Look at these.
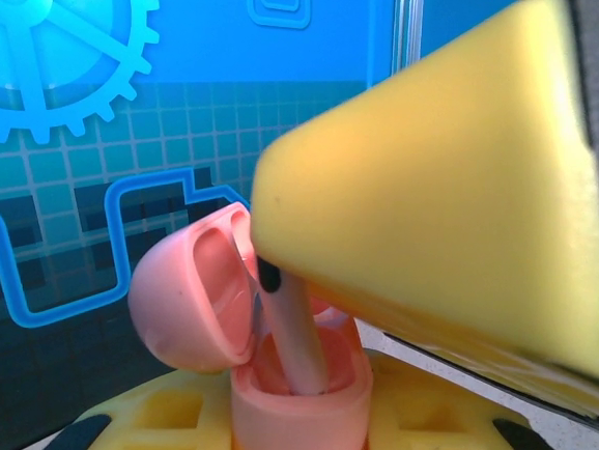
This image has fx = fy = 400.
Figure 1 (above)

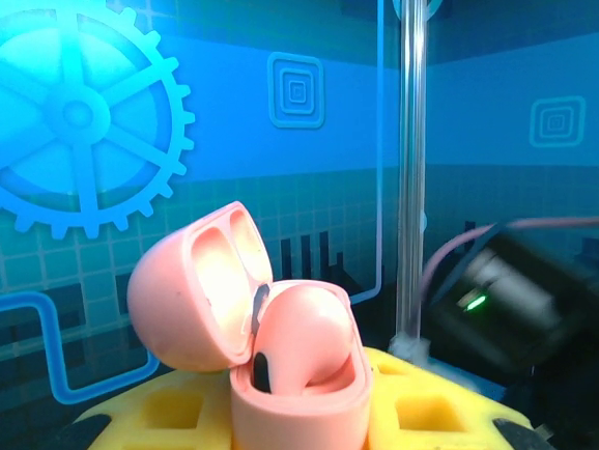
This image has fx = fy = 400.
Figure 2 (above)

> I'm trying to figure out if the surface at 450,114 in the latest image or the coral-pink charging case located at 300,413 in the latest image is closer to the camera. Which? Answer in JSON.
{"result": "coral-pink charging case located at 300,413 in the latest image"}
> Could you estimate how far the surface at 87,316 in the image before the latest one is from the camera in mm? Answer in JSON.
{"result_mm": 486}
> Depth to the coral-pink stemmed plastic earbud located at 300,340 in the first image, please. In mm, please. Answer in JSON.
{"result_mm": 61}
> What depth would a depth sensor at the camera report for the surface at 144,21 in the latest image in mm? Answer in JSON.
{"result_mm": 495}
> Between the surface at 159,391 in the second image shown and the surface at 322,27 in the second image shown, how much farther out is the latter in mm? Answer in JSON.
{"result_mm": 602}
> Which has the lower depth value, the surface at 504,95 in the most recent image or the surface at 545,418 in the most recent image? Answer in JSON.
{"result": "surface at 545,418 in the most recent image"}
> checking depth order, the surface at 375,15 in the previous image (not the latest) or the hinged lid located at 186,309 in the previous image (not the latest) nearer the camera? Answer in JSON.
{"result": "hinged lid located at 186,309 in the previous image (not the latest)"}
